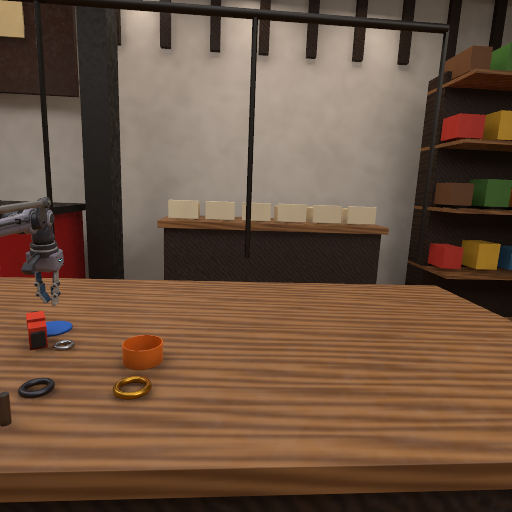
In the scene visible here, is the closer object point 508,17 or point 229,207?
point 229,207

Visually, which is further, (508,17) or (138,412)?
(508,17)

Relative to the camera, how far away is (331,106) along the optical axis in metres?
4.514

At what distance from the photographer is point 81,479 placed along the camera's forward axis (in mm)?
617

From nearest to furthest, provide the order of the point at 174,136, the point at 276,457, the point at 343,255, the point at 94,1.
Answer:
the point at 276,457, the point at 94,1, the point at 343,255, the point at 174,136

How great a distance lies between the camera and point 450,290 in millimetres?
4062

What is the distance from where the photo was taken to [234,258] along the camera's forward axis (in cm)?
361.6

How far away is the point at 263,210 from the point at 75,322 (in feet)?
7.907

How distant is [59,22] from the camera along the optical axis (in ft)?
12.690

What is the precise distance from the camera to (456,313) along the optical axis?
5.014 ft

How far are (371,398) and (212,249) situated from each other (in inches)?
111.75

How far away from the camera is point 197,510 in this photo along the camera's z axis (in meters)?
0.668

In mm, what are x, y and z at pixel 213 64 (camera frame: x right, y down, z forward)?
(-514, -2314, 4328)

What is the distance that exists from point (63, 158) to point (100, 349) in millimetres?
4117

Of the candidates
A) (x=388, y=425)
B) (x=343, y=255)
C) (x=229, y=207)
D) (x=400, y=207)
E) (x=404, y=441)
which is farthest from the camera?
(x=400, y=207)

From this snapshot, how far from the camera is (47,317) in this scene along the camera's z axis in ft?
4.272

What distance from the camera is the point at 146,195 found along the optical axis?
4555 mm

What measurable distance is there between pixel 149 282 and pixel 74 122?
3.482 m

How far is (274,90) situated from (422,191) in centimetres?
214.8

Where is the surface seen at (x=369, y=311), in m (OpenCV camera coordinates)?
(0.478, 0.234, 1.510)

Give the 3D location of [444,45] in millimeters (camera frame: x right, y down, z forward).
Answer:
(1033, -1153, 1962)

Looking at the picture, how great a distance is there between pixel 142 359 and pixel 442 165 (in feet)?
12.611

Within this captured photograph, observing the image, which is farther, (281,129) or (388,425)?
(281,129)
